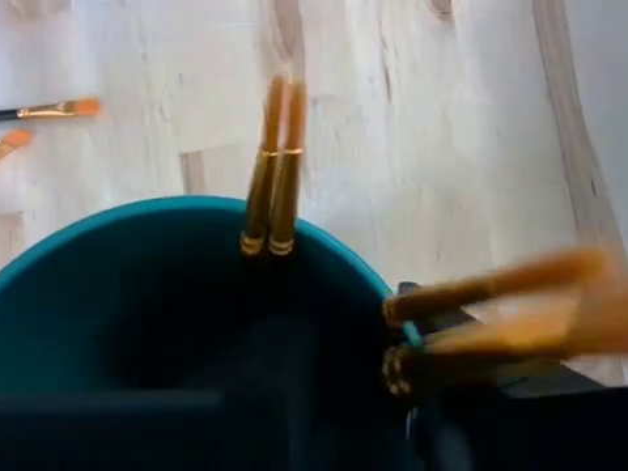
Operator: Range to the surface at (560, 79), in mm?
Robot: 169 mm from the camera.
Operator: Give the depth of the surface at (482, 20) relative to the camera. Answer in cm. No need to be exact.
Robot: 17 cm or so.
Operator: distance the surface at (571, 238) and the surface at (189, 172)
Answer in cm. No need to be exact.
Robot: Straight line: 17 cm.
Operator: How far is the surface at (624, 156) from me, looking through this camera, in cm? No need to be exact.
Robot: The surface at (624, 156) sits about 17 cm away.
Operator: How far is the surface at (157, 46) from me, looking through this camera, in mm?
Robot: Depth: 201 mm.
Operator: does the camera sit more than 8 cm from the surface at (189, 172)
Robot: yep
